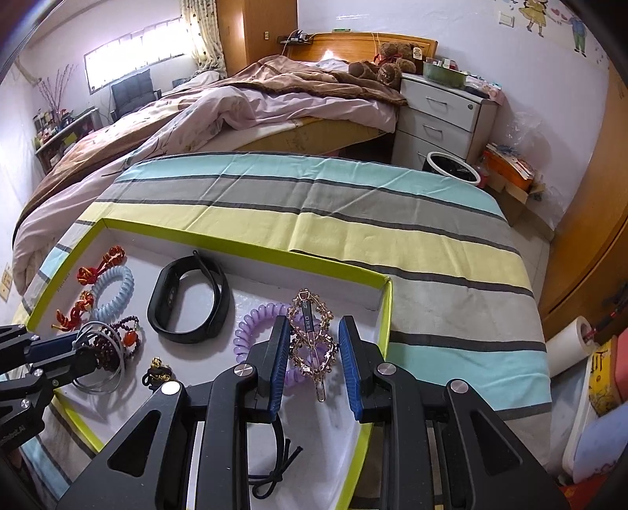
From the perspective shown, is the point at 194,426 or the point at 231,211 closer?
the point at 194,426

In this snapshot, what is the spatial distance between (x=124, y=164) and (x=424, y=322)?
27.84 inches

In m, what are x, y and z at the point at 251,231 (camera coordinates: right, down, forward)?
(-0.052, -0.027, 0.200)

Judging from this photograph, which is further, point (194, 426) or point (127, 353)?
point (127, 353)

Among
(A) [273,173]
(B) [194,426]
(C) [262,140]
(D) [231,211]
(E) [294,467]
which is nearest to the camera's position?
(B) [194,426]

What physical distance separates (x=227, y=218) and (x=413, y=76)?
111.9 cm

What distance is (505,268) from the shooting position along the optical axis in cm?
16.5

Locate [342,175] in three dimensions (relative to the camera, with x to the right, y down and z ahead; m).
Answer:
(0.033, -0.096, 0.250)

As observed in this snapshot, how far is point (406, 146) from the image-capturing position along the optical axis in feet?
3.39

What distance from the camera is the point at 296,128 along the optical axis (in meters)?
0.76

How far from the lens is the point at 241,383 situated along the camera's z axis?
0.07 metres

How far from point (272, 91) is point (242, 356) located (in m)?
0.94

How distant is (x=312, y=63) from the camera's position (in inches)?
53.48

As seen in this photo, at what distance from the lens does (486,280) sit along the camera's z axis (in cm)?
15.8

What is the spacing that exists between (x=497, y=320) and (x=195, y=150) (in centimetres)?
77.5

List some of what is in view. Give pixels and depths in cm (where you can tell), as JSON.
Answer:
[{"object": "gold rhinestone hair clip", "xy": [309, 326], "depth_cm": 12.6}, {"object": "purple coil tie", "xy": [251, 334]}, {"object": "bed", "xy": [254, 110], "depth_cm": 68.3}, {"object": "striped cloth", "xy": [393, 235], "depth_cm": 19.2}]

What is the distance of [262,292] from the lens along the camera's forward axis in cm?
15.5

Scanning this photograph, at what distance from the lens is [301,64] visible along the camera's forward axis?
4.376 ft
